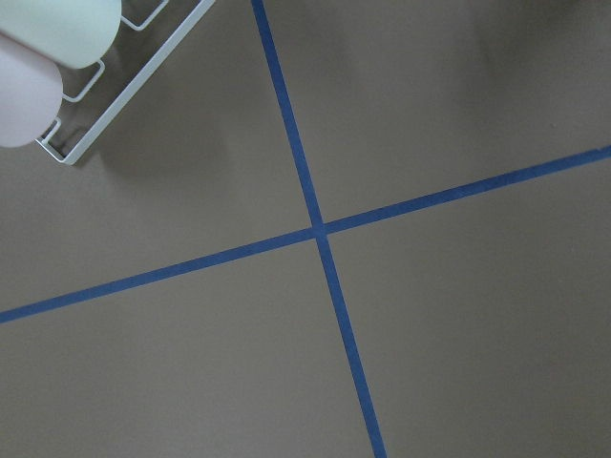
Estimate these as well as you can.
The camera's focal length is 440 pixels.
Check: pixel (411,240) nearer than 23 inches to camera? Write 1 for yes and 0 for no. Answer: 1
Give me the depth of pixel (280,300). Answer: approximately 15.0 inches
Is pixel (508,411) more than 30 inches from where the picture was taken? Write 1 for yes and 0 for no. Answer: 0
